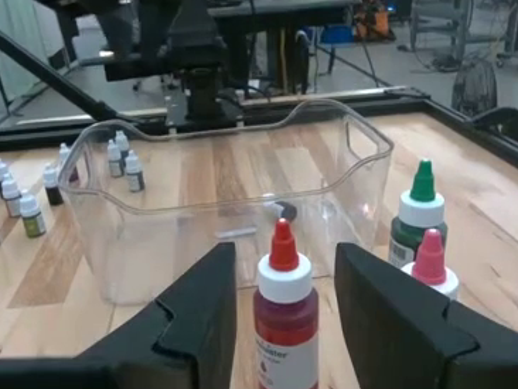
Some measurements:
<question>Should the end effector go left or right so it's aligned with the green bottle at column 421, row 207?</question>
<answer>right</answer>
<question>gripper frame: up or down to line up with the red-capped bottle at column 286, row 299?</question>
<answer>down</answer>
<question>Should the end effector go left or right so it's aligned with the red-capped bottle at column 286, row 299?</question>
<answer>right</answer>
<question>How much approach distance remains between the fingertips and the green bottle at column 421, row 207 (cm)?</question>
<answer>16.5 cm</answer>
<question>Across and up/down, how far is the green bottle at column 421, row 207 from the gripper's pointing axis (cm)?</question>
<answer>right by 10.1 cm, down by 6.0 cm</answer>
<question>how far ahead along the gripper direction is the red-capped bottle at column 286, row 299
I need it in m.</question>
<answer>0.093 m</answer>
